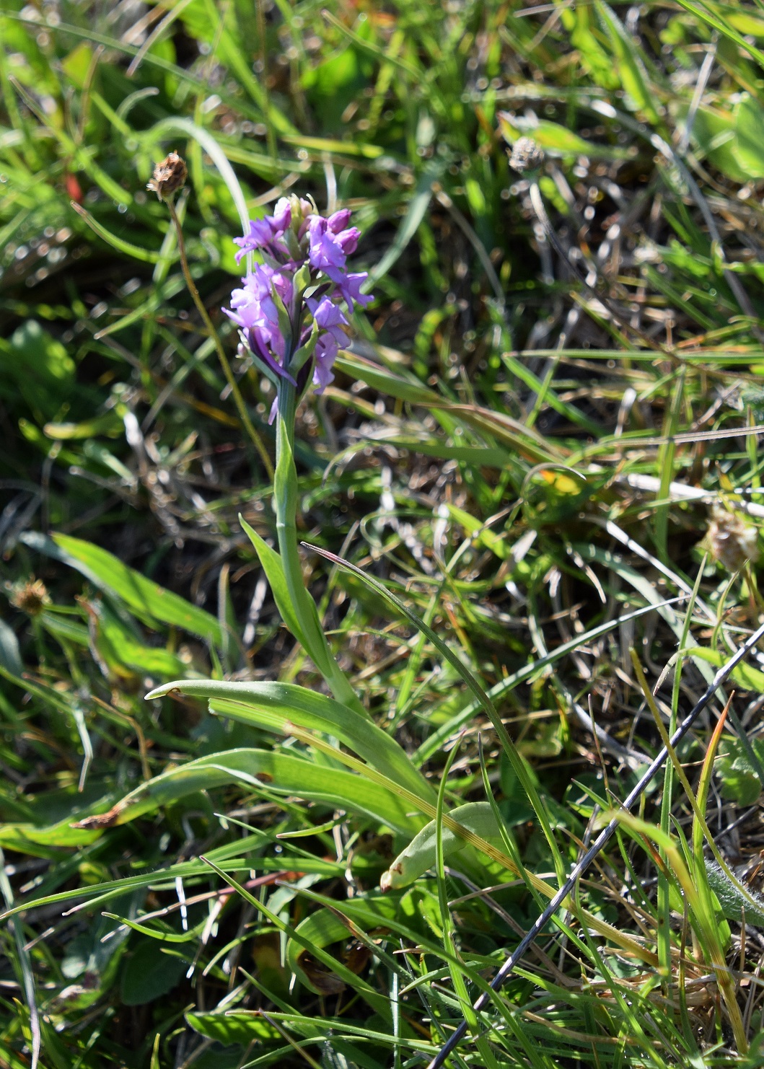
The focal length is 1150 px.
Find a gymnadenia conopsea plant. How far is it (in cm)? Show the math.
Pixel: (298, 363)
Edge pixels: (277, 208), (384, 886)
Span in pixels = √((384 - 277)² + (886 - 208)²) = 686 px
Physical span ≈ 13.8 cm
Depth = focal length · physical span / span in pixels = 1150 · 13.8 / 686 = 23.1 cm
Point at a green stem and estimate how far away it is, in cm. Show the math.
Pixel: (293, 552)
Edge pixels: (286, 359), (337, 699)
Span in pixels = √((337 - 286)² + (699 - 359)²) = 344 px
Physical span ≈ 6.9 cm
Depth = focal length · physical span / span in pixels = 1150 · 6.9 / 344 = 23.1 cm
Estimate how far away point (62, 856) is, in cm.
28.8
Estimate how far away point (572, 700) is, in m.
0.27
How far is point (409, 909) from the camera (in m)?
0.25
